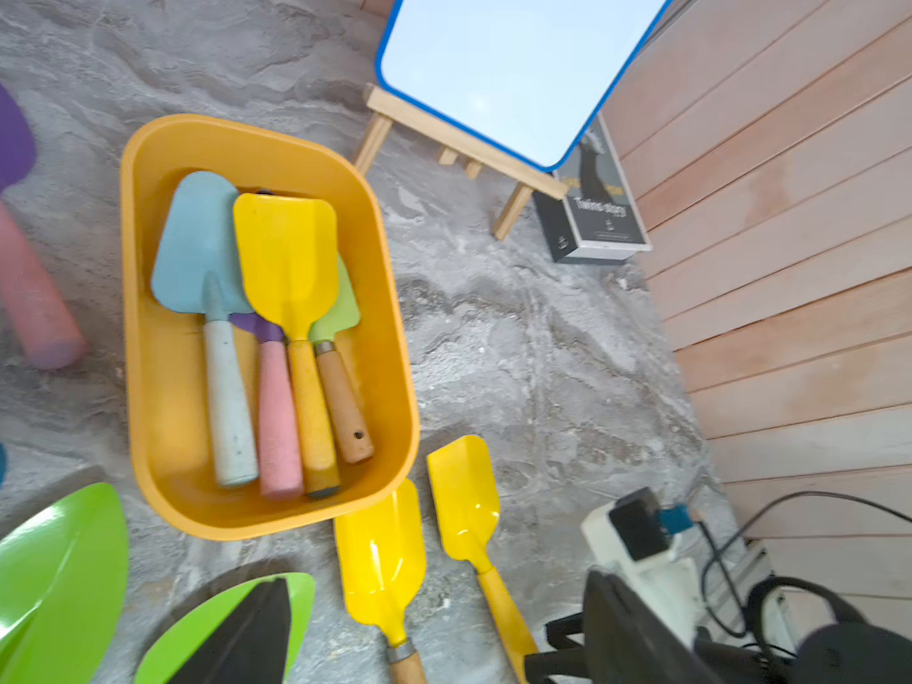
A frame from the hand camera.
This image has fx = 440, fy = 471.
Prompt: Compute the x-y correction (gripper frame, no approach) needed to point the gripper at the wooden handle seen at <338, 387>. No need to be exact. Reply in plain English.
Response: To center the wooden handle seen at <338, 387> on the tool axis, the gripper moves 7 cm to the left and 8 cm down.

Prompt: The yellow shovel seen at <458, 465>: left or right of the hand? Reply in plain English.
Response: Aligning the TCP with the yellow shovel seen at <458, 465> requires a shift to the right.

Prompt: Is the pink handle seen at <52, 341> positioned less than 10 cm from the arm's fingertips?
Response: no

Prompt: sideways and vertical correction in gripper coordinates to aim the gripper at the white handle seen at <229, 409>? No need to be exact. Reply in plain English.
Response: To center the white handle seen at <229, 409> on the tool axis, the gripper moves 13 cm to the left and 7 cm down.

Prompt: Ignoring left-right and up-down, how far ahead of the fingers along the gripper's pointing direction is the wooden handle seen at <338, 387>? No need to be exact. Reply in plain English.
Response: Ignoring sideways offset, the wooden handle seen at <338, 387> is ahead of the fingertips along the tool axis by 21 cm.

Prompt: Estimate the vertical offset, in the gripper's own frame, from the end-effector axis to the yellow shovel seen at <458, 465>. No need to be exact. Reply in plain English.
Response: The up/down offset of the yellow shovel seen at <458, 465> from the tool axis, in gripper coordinates, is 16 cm down.

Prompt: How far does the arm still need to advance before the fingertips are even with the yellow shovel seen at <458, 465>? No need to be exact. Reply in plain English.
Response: For the fingertips to be even with the yellow shovel seen at <458, 465>, the arm must advance 22 cm.

